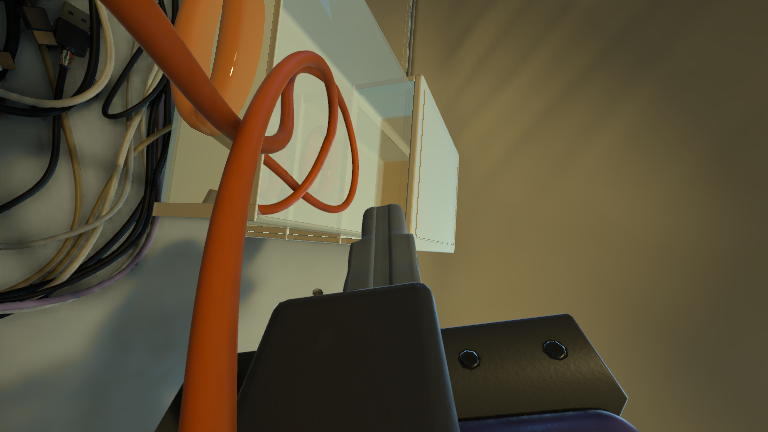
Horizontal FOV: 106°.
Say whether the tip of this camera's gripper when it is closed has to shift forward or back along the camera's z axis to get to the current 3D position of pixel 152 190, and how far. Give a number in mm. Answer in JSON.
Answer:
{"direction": "forward", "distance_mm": 57}

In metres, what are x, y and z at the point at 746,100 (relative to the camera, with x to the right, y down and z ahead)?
(0.664, -0.211, 0.534)

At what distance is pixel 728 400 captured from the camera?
1.568ft

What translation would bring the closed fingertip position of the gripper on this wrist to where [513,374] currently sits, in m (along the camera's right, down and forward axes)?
(0.024, 0.026, -0.100)

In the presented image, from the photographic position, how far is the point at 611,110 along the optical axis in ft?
1.997

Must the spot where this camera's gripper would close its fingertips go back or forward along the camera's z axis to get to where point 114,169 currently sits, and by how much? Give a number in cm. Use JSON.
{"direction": "forward", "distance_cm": 4.0}

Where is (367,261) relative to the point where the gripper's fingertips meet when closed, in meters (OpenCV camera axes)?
(-0.008, 0.011, -0.046)

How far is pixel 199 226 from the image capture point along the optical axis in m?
0.264

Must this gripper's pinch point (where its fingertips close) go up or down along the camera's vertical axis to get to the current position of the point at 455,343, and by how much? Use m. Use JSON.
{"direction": "down", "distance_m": 0.023}

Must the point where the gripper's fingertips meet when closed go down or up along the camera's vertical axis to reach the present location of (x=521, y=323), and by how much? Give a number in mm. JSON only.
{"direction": "down", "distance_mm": 19}

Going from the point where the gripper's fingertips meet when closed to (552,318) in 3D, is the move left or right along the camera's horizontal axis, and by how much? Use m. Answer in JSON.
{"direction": "right", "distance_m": 0.037}

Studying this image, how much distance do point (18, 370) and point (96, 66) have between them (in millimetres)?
187

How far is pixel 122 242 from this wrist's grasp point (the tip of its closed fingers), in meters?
0.198

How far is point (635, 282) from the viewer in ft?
1.799

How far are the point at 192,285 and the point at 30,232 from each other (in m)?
0.110

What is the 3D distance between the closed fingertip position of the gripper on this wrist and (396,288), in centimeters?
10.4

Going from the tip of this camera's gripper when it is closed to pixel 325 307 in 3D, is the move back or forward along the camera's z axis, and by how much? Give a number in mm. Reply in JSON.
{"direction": "back", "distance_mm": 105}

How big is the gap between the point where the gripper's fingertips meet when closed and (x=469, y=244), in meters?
0.552

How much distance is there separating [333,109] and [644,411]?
72.1 cm

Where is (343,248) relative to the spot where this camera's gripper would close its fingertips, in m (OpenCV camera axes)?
(-0.071, 0.050, 0.343)
